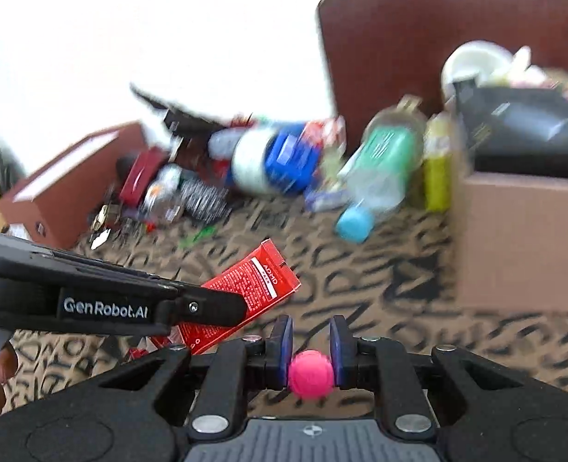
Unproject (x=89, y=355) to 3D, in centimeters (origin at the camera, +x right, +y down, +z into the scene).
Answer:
(-19.1, 11.8, 28.2)

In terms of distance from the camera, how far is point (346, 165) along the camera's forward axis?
41.3 cm

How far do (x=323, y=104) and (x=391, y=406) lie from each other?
19.47 inches

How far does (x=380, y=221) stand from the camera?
0.351 m

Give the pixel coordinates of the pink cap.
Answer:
(311,374)

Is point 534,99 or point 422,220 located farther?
point 422,220

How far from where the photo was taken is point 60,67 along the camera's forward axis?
602 mm

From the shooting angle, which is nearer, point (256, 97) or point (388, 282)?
point (388, 282)

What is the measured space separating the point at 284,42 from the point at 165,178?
0.262 metres

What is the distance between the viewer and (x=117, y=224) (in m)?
0.461

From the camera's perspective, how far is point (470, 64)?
0.338 m

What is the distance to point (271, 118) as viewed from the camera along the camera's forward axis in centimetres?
53.8

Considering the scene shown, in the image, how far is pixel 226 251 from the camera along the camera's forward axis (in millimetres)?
373

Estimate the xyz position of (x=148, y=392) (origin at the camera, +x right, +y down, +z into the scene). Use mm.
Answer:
(-30, 34, 65)

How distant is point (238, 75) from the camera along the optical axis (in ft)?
1.676

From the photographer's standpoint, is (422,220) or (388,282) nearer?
(388,282)

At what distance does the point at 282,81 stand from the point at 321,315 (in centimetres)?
37.3

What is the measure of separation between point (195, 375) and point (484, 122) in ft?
0.690
